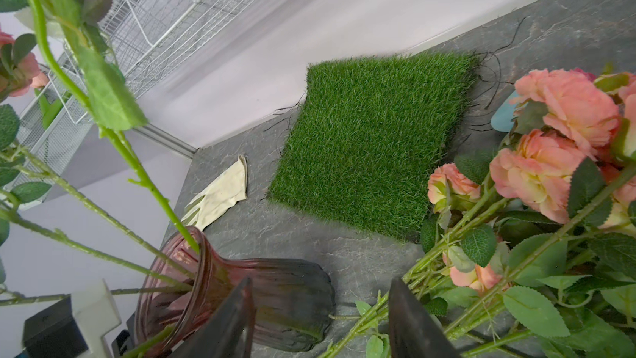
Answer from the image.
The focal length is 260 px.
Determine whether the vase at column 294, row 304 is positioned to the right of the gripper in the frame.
no
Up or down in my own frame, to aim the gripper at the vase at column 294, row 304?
down
